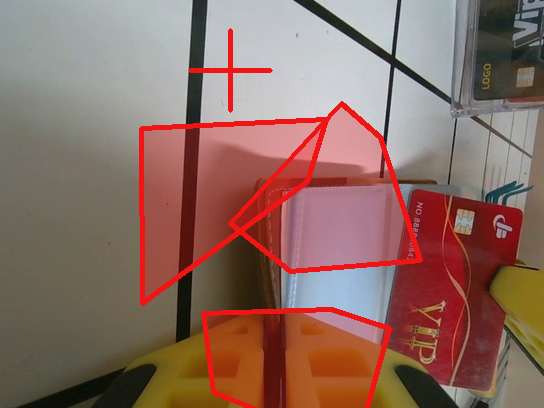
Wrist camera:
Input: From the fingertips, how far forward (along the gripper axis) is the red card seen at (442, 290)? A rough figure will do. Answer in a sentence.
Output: Along where the gripper points, the separation between its tips and the red card seen at (442, 290) is 0.05 metres.
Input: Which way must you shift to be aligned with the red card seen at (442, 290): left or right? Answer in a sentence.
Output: The red card seen at (442, 290) is positioned to the gripper's right.
